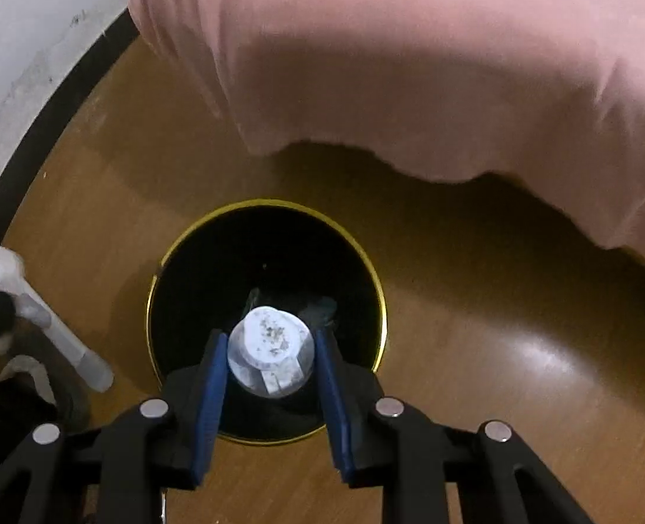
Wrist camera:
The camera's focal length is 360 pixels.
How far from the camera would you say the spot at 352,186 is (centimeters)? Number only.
62.6
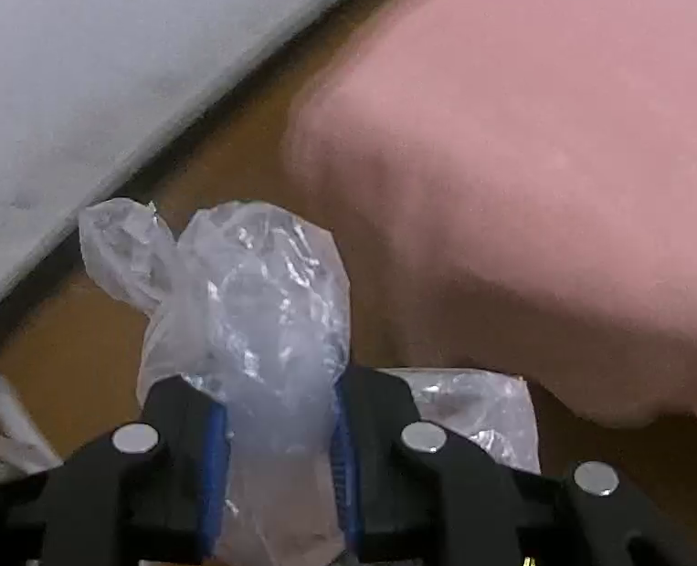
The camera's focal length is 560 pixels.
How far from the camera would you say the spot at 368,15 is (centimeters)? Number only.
134.6
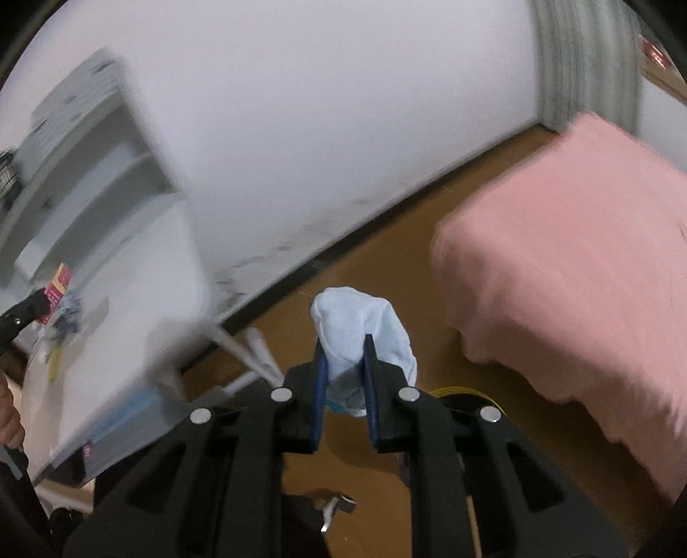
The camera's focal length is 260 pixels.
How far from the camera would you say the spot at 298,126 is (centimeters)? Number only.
71.8
